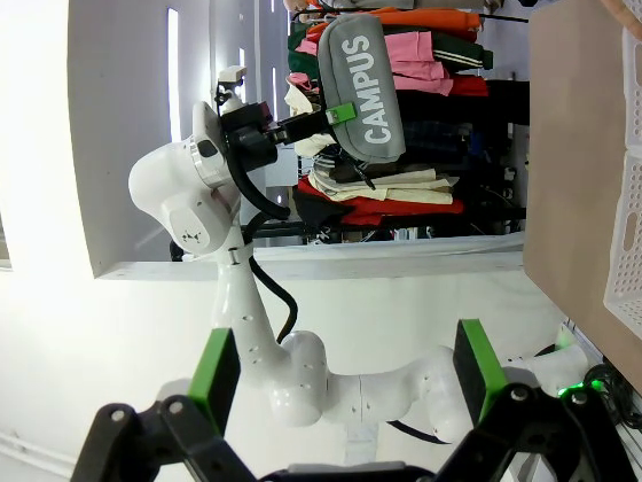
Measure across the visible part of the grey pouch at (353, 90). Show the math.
True span ≈ 9.4 cm
Edges: (324, 96), (392, 83)
Span in pixels = √((392 - 324)² + (96 - 83)²) = 69 px
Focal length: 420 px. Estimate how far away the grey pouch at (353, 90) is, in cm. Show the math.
Depth = focal length × true span / span in pixels = 420 × 9.4 / 69 = 57.2 cm
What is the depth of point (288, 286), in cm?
185.6
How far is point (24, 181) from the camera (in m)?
1.718
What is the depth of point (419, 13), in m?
1.679
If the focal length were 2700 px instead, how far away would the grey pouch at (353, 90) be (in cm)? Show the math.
Depth = focal length × true span / span in pixels = 2700 × 9.4 / 69 = 367.8 cm
